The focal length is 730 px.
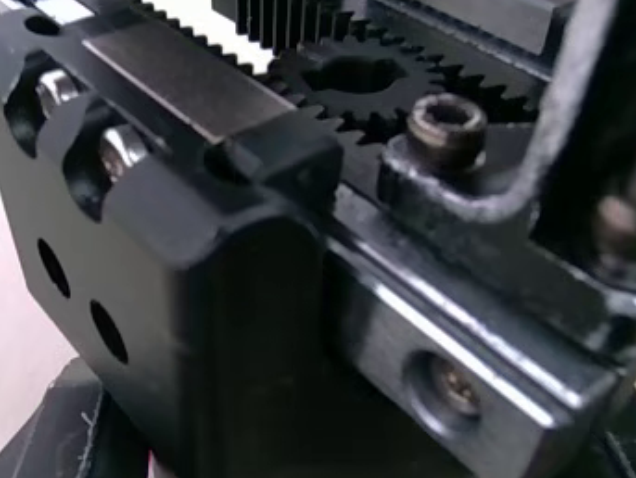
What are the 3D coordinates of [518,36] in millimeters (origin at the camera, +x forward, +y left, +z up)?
(72, -18, 18)

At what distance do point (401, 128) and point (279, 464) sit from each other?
3.0cm

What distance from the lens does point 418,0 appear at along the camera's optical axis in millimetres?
79

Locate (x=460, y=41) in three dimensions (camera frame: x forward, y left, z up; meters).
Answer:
(0.075, -0.014, 0.019)

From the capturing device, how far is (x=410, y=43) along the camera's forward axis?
2.87 inches

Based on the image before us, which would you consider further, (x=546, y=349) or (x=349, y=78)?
(x=349, y=78)

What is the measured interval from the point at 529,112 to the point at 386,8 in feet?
0.072

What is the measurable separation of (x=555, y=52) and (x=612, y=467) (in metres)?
0.037

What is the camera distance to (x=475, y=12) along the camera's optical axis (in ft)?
0.246

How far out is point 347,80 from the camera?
0.070 metres

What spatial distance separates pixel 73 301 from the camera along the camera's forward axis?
0.204ft

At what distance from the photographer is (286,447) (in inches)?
2.38

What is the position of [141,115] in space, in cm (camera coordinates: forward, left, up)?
(5.4, 1.3, 0.9)

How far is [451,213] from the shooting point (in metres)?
0.053

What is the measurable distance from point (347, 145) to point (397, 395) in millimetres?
20

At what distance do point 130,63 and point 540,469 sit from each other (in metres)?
0.043

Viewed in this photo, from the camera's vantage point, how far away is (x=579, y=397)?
46 mm

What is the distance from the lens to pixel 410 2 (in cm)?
8.0
